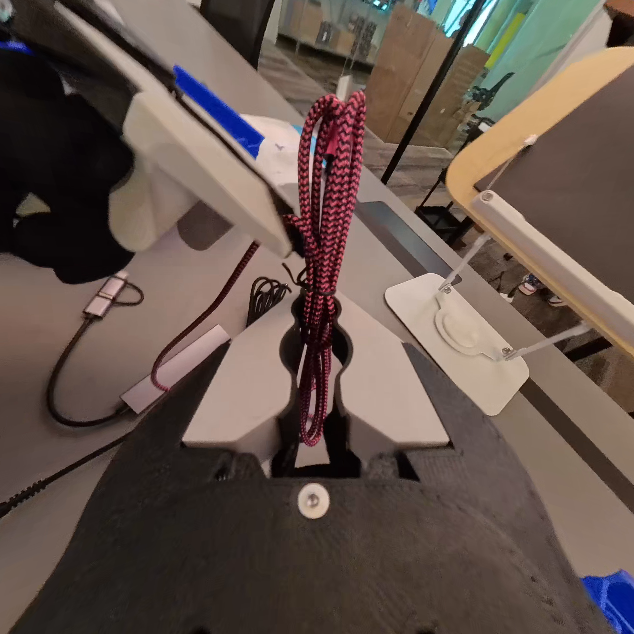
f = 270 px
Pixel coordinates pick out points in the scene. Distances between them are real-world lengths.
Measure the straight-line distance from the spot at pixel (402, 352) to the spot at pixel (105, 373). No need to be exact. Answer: 26 cm
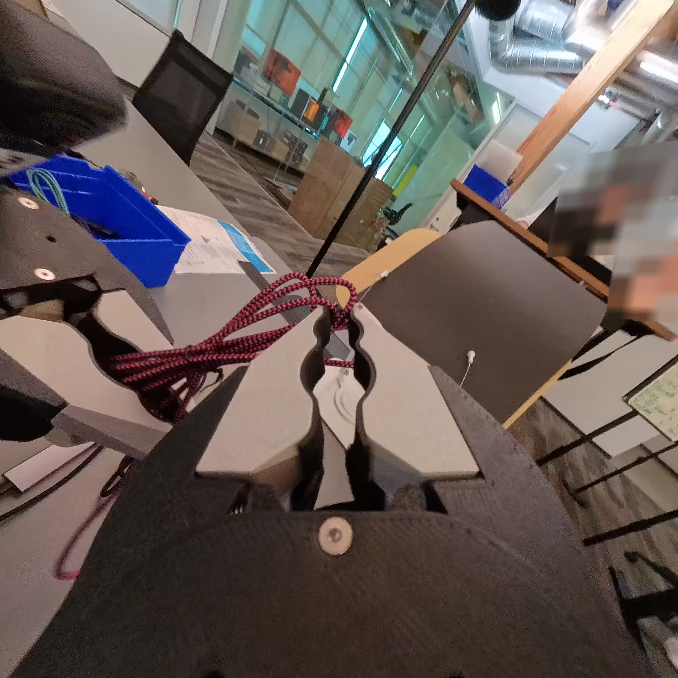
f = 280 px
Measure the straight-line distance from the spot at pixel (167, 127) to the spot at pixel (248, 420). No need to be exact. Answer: 178 cm
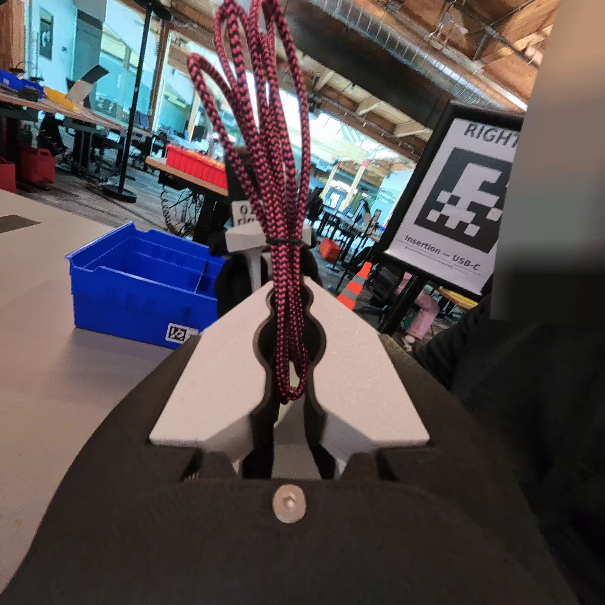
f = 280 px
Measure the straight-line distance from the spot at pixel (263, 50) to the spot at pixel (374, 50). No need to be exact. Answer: 462 cm
